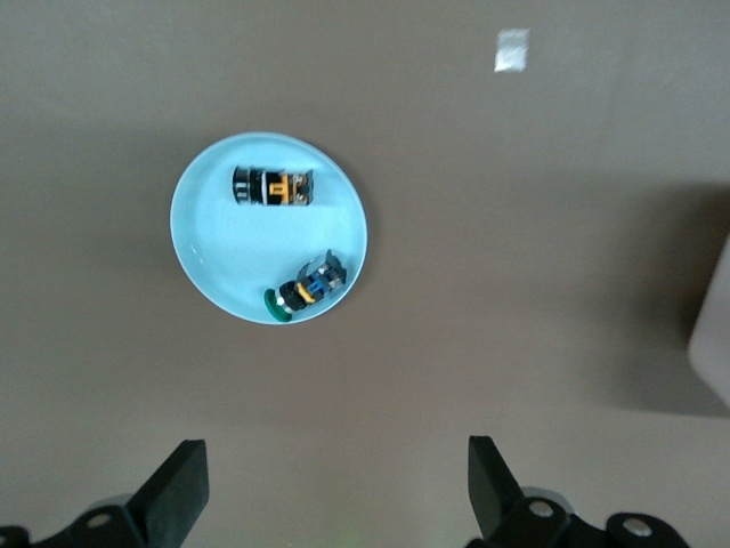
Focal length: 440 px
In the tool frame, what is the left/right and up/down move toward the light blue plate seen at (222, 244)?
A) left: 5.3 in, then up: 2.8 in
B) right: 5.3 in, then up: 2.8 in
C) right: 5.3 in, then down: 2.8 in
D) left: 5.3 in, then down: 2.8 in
A
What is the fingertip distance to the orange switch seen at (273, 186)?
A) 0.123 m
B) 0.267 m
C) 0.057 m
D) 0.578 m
B
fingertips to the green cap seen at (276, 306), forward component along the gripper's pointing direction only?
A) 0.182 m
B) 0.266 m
B
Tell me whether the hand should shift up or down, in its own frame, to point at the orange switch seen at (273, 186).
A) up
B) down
A
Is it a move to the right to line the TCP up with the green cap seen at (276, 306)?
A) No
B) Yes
A
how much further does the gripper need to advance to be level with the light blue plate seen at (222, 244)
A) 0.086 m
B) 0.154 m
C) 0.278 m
C
